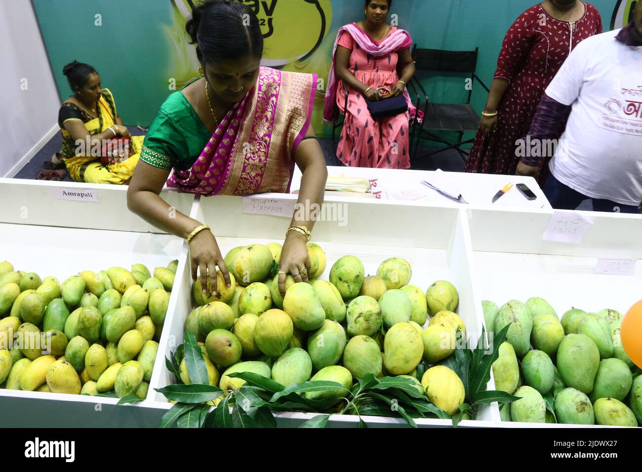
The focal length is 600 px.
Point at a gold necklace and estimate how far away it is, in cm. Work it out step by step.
Position in the image: (210, 102)
Opposite edges: (205, 79), (217, 123)
Apparent size = √((217 − 205)² + (123 − 79)²) = 46 px
Real size ≈ 12.4 cm
Depth = focal length × real size / apparent size = 600 × 12.4 / 46 = 161.7 cm
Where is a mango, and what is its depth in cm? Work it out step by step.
Position in the image: (578, 362)
Opposite edges: (575, 334), (582, 392)
Apparent size = √((582 − 575)² + (392 − 334)²) = 58 px
Real size ≈ 14.2 cm
Depth = focal length × real size / apparent size = 600 × 14.2 / 58 = 146.9 cm
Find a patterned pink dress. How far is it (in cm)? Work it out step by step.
Position in the image: (359, 120)
Opposite edges: (348, 32), (378, 166)
Apparent size = √((378 − 348)² + (166 − 32)²) = 137 px
Real size ≈ 71.2 cm
Depth = focal length × real size / apparent size = 600 × 71.2 / 137 = 311.8 cm
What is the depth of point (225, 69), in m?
1.48
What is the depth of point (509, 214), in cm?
181.3
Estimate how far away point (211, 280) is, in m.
1.55
